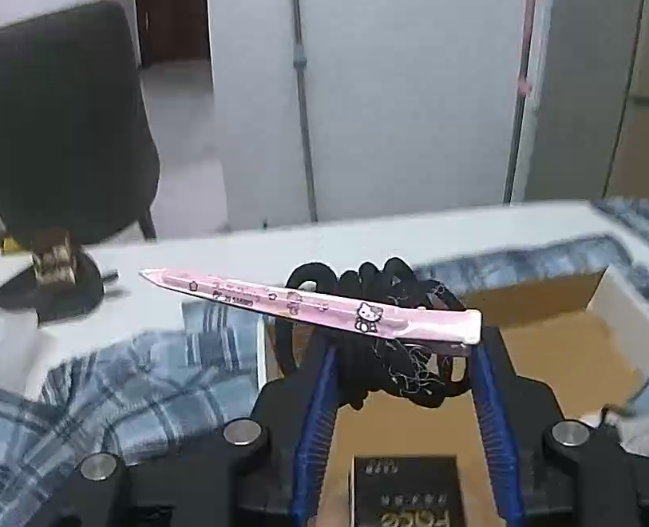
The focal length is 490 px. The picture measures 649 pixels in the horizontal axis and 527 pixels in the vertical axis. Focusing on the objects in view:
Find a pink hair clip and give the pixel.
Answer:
(318, 310)

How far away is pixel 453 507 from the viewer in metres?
0.188

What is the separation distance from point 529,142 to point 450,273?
3.959ft

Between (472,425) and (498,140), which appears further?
(498,140)

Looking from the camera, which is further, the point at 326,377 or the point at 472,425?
the point at 472,425

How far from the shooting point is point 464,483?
23.3cm

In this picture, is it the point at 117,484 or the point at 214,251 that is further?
the point at 214,251

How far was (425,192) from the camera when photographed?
4.911ft

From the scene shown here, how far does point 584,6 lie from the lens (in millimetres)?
944

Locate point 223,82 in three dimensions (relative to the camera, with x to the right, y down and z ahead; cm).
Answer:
(-29.4, -48.9, 127.7)

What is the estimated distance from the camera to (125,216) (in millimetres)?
1095

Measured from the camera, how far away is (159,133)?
267.3cm

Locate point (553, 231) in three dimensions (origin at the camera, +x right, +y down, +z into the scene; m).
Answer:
(0.215, -0.028, 0.427)

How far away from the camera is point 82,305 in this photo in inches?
14.39

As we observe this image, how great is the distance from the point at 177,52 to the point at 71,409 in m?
3.908

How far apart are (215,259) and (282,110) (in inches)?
39.73

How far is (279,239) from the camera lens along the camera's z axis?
434mm

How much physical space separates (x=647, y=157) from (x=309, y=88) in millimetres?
892
